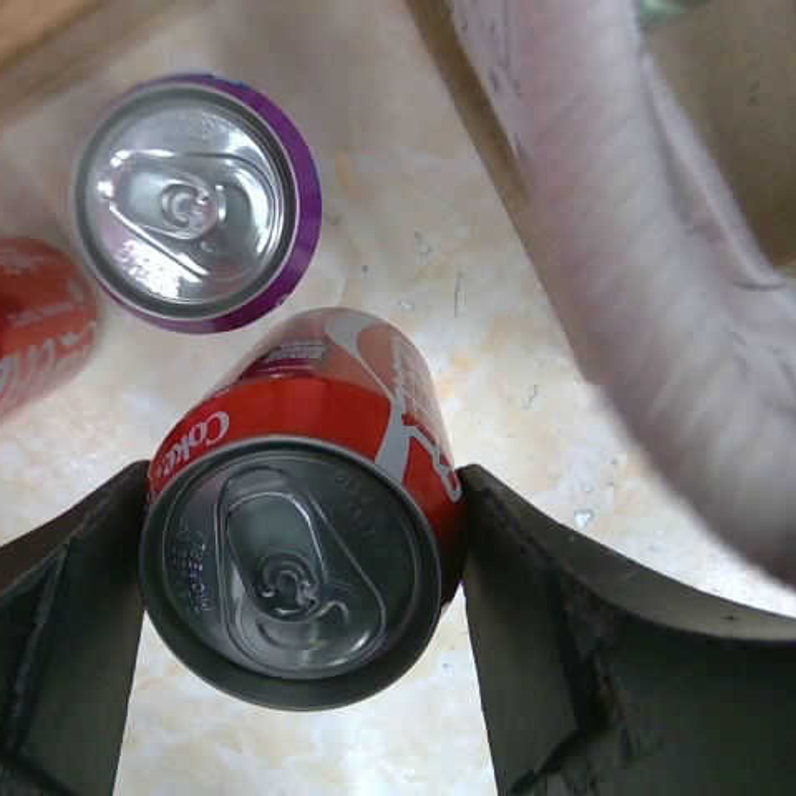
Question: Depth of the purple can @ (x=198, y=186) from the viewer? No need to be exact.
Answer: 15 centimetres

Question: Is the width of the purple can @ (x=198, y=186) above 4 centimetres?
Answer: Yes

